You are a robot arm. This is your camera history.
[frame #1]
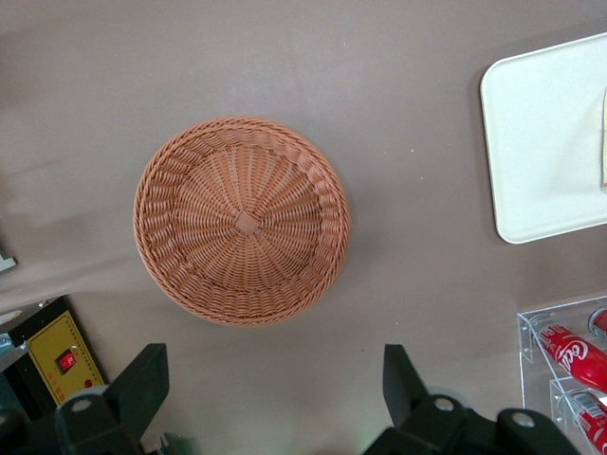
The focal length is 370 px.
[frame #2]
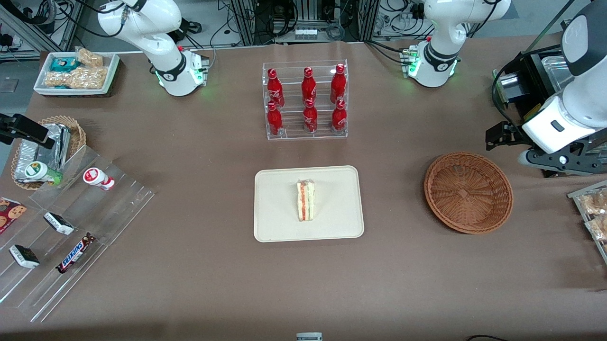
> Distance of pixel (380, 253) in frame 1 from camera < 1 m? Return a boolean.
True
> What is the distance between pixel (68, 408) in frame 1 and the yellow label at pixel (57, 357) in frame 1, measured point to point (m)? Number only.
0.53
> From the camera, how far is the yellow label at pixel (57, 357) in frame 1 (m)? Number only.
0.52
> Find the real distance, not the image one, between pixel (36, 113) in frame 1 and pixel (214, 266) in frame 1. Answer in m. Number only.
0.33
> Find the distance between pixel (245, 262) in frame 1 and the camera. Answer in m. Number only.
0.55
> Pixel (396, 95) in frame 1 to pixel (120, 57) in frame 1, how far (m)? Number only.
0.38
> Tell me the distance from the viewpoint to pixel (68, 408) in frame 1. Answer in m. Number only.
0.10
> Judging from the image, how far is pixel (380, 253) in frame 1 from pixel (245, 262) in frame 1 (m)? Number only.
0.21
